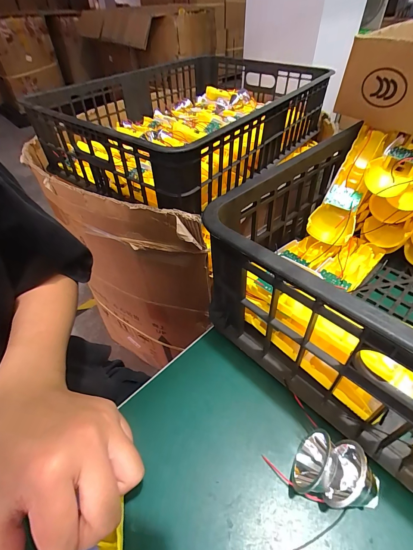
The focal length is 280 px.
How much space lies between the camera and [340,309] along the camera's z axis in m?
0.16

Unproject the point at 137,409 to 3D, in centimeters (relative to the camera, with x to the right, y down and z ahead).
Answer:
(-6.3, 12.3, 25.5)

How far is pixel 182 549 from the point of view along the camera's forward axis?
0.620ft

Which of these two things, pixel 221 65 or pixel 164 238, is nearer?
pixel 164 238

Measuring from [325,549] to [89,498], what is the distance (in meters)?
0.16

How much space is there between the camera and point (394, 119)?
0.32 m

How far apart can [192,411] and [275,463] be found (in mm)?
80

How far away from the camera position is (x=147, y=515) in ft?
0.66

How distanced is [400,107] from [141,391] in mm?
404

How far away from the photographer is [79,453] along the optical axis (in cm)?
16.0

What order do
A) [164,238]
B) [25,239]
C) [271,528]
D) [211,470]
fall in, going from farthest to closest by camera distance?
[164,238] > [25,239] > [211,470] > [271,528]

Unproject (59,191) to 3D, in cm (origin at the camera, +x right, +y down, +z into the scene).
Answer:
(-25.1, -14.3, 47.8)

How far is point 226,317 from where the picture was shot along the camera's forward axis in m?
0.31

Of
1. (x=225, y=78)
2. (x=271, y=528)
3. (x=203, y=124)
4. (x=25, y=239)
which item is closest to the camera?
(x=271, y=528)

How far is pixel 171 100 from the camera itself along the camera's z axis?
0.76m

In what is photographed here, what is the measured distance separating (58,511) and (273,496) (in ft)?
0.49

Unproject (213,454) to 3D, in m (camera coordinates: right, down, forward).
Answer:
(0.006, 0.149, 0.231)

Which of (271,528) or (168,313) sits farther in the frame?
(168,313)

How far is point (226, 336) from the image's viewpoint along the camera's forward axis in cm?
29.8

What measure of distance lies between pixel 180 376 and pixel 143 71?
2.413 ft

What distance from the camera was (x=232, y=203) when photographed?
0.25m

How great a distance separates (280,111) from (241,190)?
0.37 metres

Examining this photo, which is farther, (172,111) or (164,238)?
(172,111)
